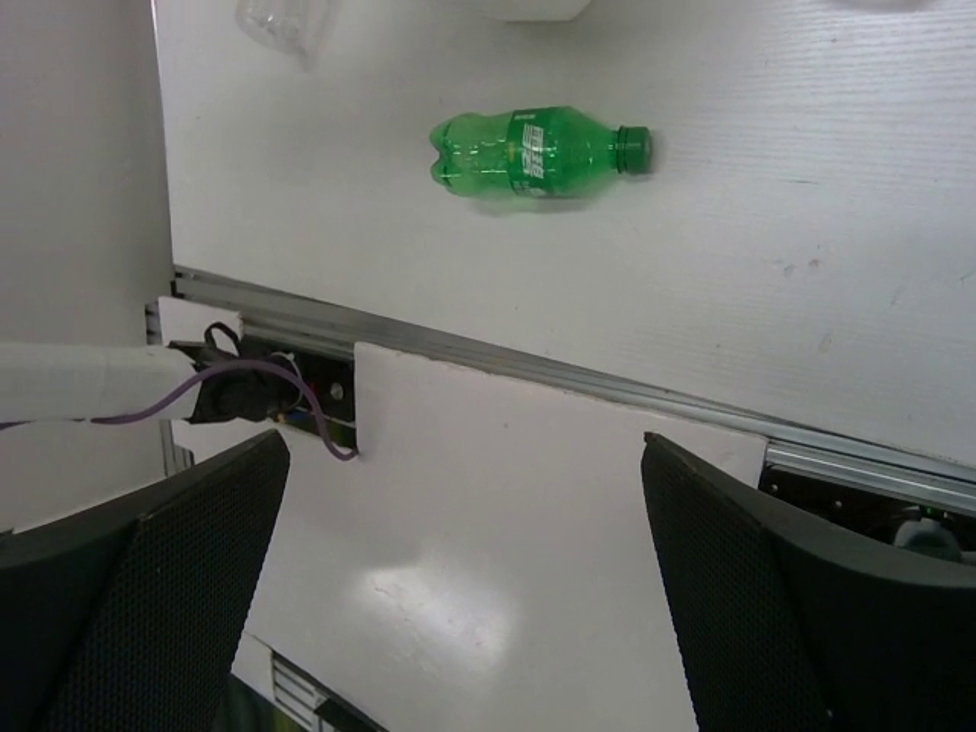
Operator: Approach-axis distance from fingertips to the green bottle at (551,151), please. Round it. Reply in plain English.
Robot: 30cm or so.
Operator: how far is the hand from the green cap at (635,148) at the finger tips
Round it. Reply in plain English.
Robot: 33cm from the fingertips.
Operator: Is the green bottle at (551,151) sitting left or right of the fingertips? Reply in plain English.
Robot: Right for the green bottle at (551,151).
